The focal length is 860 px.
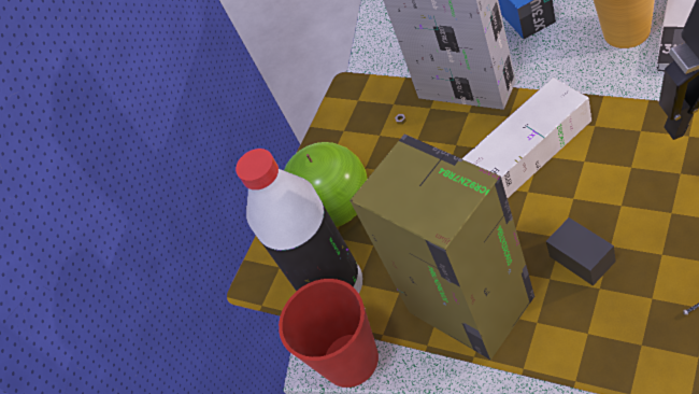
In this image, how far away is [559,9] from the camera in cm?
91.6

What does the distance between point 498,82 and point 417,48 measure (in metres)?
0.084

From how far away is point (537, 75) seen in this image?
2.864 ft

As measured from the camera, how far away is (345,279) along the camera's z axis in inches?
29.97

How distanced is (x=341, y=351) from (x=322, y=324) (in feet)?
0.256

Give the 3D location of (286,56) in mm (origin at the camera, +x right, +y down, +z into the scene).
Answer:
(-149, -333, 2036)

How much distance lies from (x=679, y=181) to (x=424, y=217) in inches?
11.32

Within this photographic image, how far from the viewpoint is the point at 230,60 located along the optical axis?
133.9 centimetres

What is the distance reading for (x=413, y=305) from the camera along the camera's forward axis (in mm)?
733

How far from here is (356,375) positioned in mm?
717

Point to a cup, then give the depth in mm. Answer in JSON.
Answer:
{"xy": [328, 329], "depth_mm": 751}

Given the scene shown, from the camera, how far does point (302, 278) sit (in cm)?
73.6

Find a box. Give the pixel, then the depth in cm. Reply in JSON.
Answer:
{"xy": [447, 20], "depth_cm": 78.1}

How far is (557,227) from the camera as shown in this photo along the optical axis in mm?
765

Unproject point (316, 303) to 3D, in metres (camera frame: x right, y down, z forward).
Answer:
(-0.028, 0.089, 0.727)

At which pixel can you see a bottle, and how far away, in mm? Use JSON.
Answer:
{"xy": [294, 224], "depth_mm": 681}
